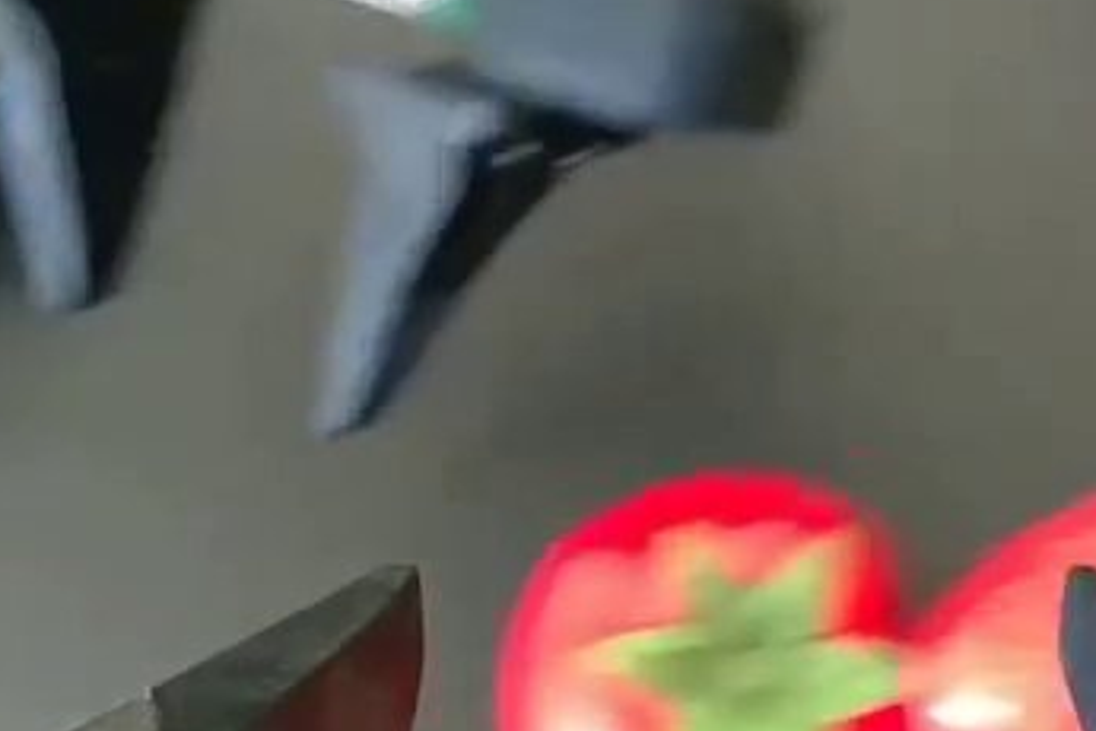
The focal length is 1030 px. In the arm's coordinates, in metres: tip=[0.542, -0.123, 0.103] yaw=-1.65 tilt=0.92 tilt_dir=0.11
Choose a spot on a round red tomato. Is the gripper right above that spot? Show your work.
Round red tomato: pixel (697, 678)
Where the gripper would land: (804, 729)
Error right in the picture ≈ -0.016 m
Error up in the picture ≈ 0.008 m
Picture right, in the arm's axes = (cos(yaw), sin(yaw)) = (cos(-1.65), sin(-1.65)) = (-0.079, -0.997)
Picture up, in the arm's axes = (-sin(yaw), cos(yaw)) = (0.997, -0.079)
Move = error right * picture right + error up * picture up = -0.016 * (-0.079, -0.997) + 0.008 * (0.997, -0.079) = (0.009, 0.015) m
Goal = tip + move = (0.542, -0.123) + (0.009, 0.015) = (0.551, -0.108) m
Distance to move = sqrt(0.009^2 + 0.015^2) = 0.017 m
Lined up (within 0.02 m)? 0.017 < 0.02, so yes
